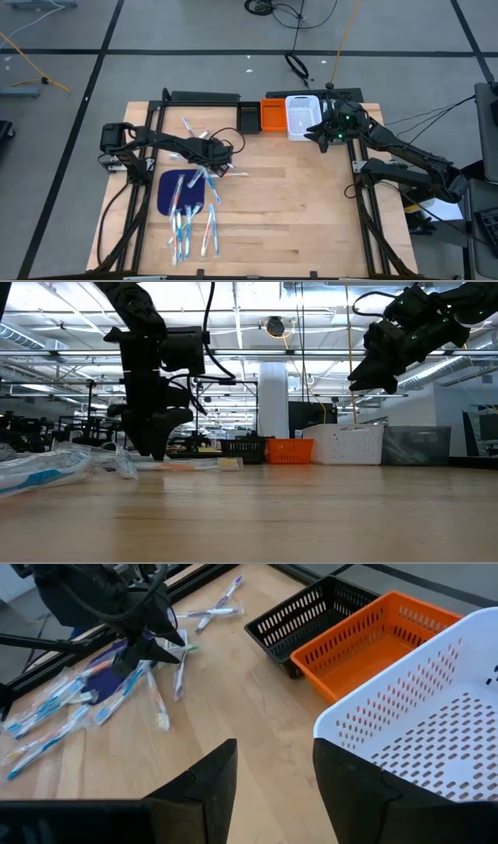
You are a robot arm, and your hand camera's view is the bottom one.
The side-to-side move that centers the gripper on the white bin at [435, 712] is 17.8 centimeters right.
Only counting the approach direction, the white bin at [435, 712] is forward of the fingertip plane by 14.1 centimeters.
